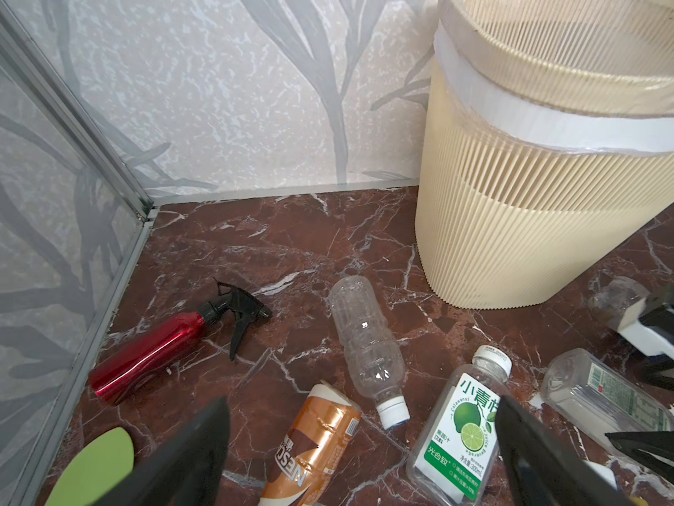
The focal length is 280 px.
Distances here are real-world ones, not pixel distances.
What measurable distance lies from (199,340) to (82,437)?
141 mm

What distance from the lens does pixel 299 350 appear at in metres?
0.377

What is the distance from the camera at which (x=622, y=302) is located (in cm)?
32.1

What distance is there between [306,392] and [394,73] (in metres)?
0.446

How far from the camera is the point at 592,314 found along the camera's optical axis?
1.210ft

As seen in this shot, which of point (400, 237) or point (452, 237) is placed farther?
point (400, 237)

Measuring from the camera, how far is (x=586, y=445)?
29.0 cm

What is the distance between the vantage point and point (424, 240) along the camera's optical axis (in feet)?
1.347

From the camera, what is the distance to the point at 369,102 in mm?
466

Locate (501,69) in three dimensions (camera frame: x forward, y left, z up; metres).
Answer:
(0.173, -0.107, 0.111)

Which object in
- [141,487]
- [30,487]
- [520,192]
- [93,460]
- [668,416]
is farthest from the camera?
[30,487]

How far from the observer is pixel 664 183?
0.196 metres

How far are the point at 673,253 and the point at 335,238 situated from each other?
55.1cm

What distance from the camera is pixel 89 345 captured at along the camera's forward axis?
460 millimetres

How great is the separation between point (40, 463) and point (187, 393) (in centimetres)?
18.7

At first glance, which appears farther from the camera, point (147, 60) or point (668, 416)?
point (147, 60)

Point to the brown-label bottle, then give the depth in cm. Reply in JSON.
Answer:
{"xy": [313, 451], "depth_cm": 26.3}

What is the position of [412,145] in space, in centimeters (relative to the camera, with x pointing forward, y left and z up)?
(52.7, -14.5, 19.1)
